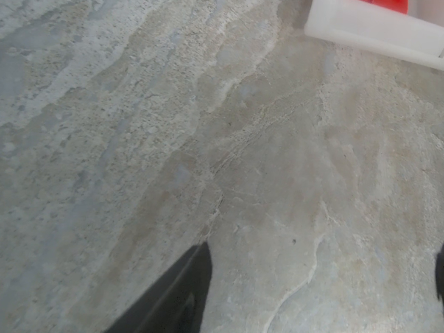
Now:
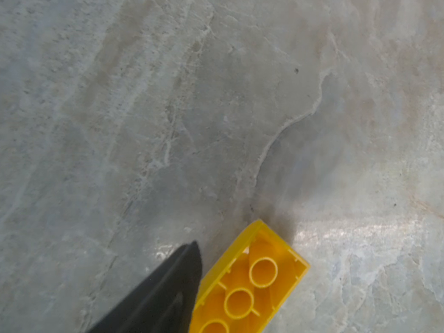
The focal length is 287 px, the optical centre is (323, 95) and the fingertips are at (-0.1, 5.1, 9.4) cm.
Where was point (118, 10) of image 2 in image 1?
[136, 204]
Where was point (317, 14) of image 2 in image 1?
[311, 186]
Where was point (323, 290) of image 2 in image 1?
out of view
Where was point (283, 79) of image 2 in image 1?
[282, 251]
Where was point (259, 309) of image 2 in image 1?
out of view
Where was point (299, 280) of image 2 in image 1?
out of view
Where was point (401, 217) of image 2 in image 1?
out of view
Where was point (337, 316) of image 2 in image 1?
out of view
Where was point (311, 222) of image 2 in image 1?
out of view
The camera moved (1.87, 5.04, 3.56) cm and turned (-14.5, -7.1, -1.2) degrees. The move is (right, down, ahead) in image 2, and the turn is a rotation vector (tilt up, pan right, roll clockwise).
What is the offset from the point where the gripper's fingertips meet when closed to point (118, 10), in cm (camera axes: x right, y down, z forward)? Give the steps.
Match in image 1: (136, 204)
Lens distortion: small, but non-square pixels can throw off triangulation
Depth by eye ~ 14.0 cm
Right of the camera ~ -10.0 cm
Down from the camera ~ -3.9 cm
Offset = (right, down, depth) - fingertips = (-10.0, -3.9, 14.0) - (-0.1, 5.1, 9.4) = (-9.9, -9.0, 4.6) cm
Is that point where the fingertips would close? no
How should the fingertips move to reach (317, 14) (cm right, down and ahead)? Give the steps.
Match in image 1: (311, 186)
Lens distortion: small, but non-square pixels can throw off triangulation
Depth by eye ~ 16.4 cm
Right of the camera ~ -0.3 cm
Down from the camera ~ -4.3 cm
Offset = (right, down, depth) - fingertips = (-0.3, -4.3, 16.4) - (-0.1, 5.1, 9.4) = (-0.2, -9.4, 7.0) cm
Is that point where the fingertips would close? no
